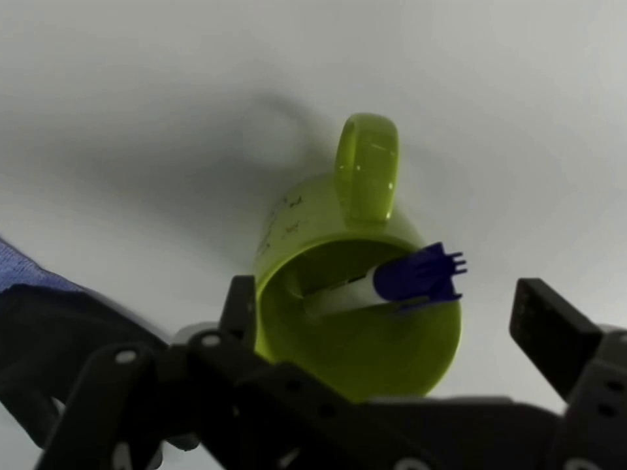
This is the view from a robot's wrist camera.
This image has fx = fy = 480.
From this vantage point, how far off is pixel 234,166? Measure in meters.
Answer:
0.255 meters
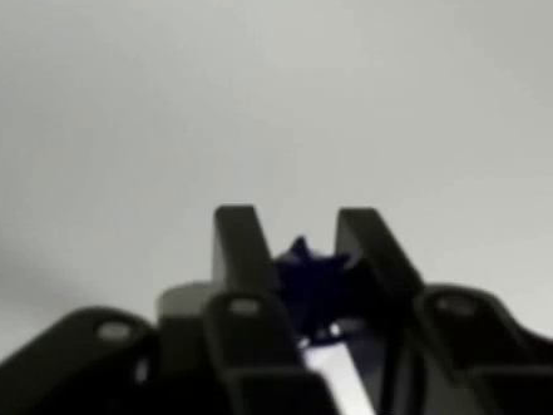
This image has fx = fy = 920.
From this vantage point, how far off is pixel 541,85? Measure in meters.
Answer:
0.449 meters
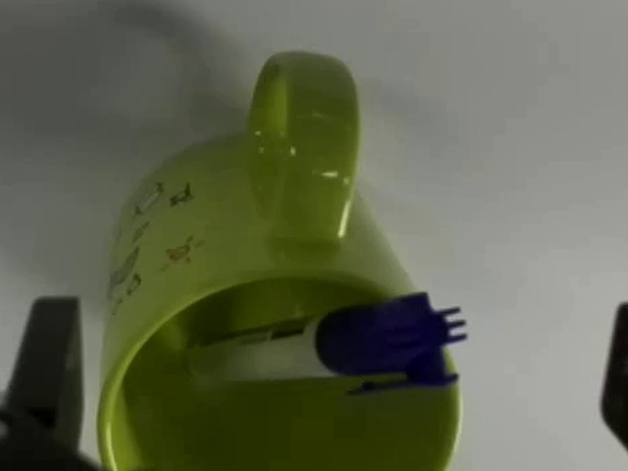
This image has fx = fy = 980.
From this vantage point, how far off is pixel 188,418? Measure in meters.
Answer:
0.293 meters
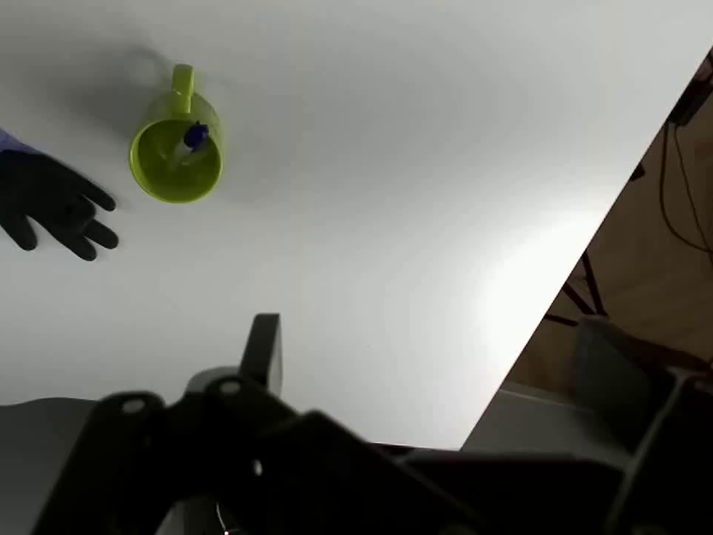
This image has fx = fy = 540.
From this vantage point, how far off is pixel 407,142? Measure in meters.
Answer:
0.643 meters
